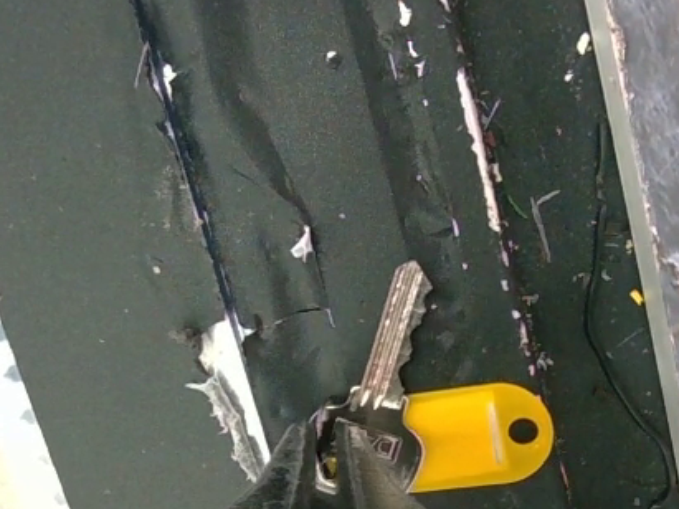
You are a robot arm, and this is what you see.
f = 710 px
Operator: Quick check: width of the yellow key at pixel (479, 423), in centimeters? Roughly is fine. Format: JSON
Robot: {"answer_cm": 3}
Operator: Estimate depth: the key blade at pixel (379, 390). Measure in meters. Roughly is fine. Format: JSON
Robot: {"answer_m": 0.15}
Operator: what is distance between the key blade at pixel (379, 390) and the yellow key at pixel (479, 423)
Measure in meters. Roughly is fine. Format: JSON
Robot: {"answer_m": 0.02}
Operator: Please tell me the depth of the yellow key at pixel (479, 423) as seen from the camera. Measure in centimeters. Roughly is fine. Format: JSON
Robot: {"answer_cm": 15}
